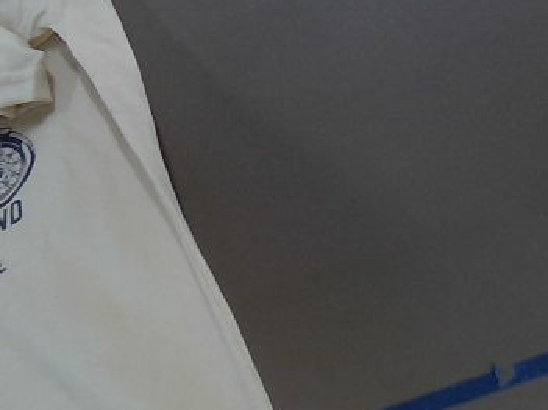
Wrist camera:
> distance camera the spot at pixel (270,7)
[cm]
around 41.0 cm
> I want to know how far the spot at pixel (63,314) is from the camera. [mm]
around 376 mm
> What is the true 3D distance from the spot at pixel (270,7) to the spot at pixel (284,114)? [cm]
around 6.3 cm
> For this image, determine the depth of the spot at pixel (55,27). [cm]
around 42.4 cm
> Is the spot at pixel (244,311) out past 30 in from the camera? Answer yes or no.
no
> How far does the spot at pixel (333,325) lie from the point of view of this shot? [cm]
around 37.3 cm
